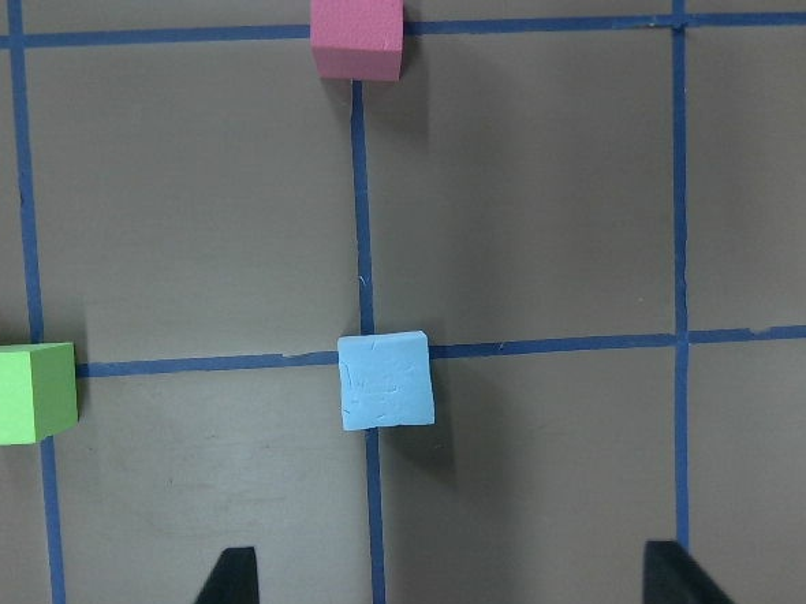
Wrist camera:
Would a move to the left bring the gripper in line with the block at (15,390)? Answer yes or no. yes
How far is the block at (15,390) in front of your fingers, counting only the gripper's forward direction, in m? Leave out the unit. 0.244
